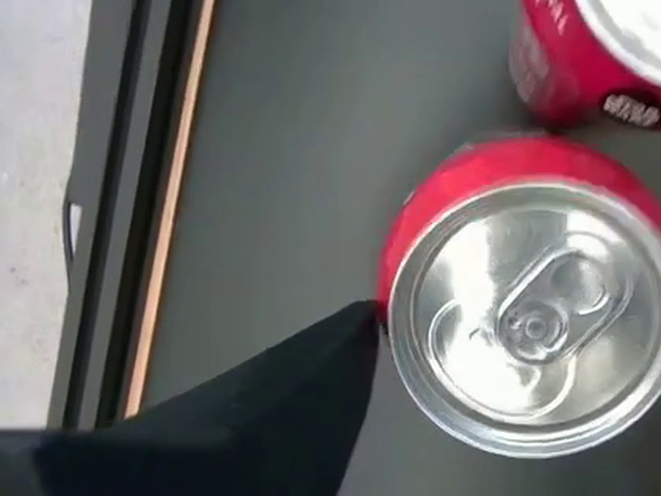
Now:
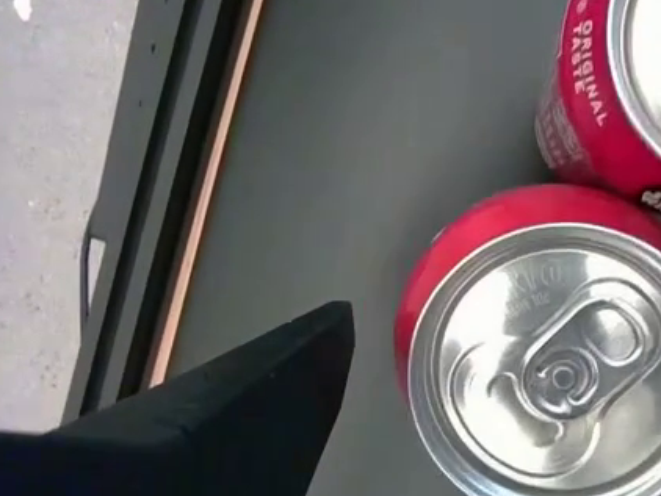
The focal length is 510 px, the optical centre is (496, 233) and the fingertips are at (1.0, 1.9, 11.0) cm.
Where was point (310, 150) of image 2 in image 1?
[283, 100]
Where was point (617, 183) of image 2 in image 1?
[582, 95]
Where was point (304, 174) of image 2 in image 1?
[278, 126]
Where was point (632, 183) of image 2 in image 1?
[594, 90]
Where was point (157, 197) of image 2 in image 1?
[129, 164]
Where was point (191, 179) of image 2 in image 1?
[163, 142]
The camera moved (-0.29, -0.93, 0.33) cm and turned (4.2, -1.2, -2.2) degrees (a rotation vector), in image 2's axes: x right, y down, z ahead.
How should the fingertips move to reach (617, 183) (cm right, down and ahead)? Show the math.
In image 1: (582, 95)
Lens distortion: small
With the camera's turn undone = (582, 95) rotated by (-4.2, 1.2, 2.2) degrees = (596, 137)
Disparity in y = 137 - 183 = -46 px
Pixels from centre = 137 - 233 = -96 px
Depth = (focal length * move down - pixels from centre * move ahead) / disparity = (510 * (-0.93) - (-96) * 0.33) / (-46) = (-474.3 - (-31.68)) / (-46) = -442.62 / (-46) = 9.6 cm
Right of the camera = (x - centre x) * depth / focal length = (617 - 496) * 9.6 / 510 = 2.3 cm
Down from the camera = (y - centre y) * depth / focal length = (183 - 233) * 9.6 / 510 = -0.9 cm
Offset = (right, down, depth) - fingertips = (2.3, -0.9, 9.6) - (1.0, 1.9, 11.0) = (1.3, -2.8, -1.4) cm
If I closed now, would that point be between the fingertips? no
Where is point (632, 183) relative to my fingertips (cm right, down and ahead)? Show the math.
In image 1: (594, 90)
Lens distortion: small
With the camera's turn undone = (594, 90) rotated by (-4.2, 1.2, 2.2) degrees = (608, 133)
Disparity in y = 133 - 183 = -50 px
Pixels from centre = 133 - 233 = -100 px
Depth = (focal length * move down - pixels from centre * move ahead) / disparity = (510 * (-0.93) - (-100) * 0.33) / (-50) = (-474.3 - (-33)) / (-50) = -441.3 / (-50) = 8.8 cm
Right of the camera = (x - centre x) * depth / focal length = (632 - 496) * 8.8 / 510 = 2.3 cm
Down from the camera = (y - centre y) * depth / focal length = (183 - 233) * 8.8 / 510 = -0.9 cm
Offset = (right, down, depth) - fingertips = (2.3, -0.9, 8.8) - (1.0, 1.9, 11.0) = (1.3, -2.8, -2.2) cm
If I closed now, would that point be between the fingertips? no
